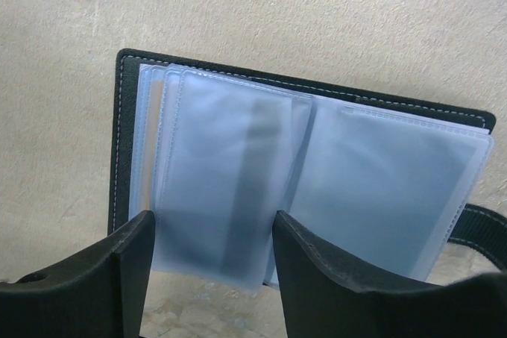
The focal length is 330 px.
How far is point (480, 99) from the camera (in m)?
0.137
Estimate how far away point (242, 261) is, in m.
0.155
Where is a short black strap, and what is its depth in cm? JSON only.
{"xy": [486, 231], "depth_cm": 15.2}
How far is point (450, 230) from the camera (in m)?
0.145
